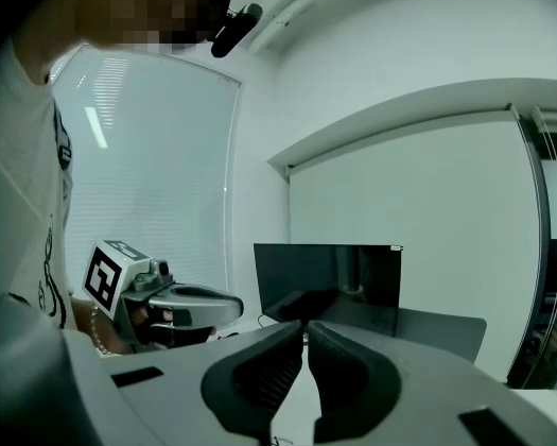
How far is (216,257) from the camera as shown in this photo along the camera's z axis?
92.7cm

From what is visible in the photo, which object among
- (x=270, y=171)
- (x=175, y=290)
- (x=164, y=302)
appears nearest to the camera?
(x=164, y=302)

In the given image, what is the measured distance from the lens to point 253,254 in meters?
1.030

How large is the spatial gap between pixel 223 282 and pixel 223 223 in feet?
1.175

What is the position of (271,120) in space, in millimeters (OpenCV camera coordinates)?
(-75, -799, 1175)

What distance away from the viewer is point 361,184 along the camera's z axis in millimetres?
732

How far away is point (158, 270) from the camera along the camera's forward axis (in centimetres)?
18.5

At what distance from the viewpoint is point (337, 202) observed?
0.836 m

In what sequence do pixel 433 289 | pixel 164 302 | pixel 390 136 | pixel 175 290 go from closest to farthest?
pixel 164 302
pixel 175 290
pixel 433 289
pixel 390 136

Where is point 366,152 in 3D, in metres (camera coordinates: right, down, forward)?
(0.434, -0.371, 0.718)

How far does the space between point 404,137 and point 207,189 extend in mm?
1064

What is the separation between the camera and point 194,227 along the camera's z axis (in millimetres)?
873

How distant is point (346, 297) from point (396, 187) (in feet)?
1.742

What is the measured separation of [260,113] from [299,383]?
1608 millimetres

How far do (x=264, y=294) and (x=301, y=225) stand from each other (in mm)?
503

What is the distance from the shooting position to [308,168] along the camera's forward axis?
3.386 ft

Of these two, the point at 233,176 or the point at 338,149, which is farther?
the point at 233,176

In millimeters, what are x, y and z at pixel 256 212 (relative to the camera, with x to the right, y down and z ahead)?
(-148, -67, 1078)

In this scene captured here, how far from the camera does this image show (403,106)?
0.492 meters

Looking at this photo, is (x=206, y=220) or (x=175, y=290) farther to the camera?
(x=206, y=220)

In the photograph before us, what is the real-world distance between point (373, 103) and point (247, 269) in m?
1.108

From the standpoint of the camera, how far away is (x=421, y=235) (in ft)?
1.628

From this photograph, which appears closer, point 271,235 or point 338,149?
point 338,149
